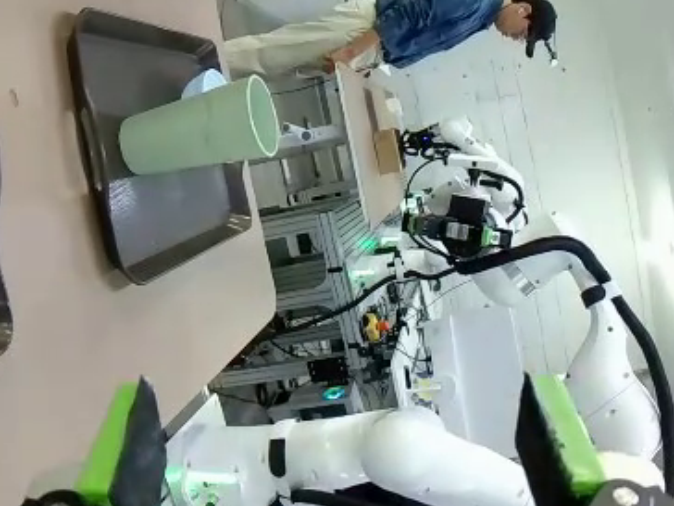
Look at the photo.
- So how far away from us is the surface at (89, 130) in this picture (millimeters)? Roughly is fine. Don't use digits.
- six hundred fifteen millimetres
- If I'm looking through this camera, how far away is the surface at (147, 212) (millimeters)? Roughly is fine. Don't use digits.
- seven hundred forty-four millimetres
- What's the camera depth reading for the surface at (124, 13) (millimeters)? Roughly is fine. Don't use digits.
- seven hundred forty-nine millimetres
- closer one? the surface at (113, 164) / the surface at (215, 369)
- the surface at (113, 164)
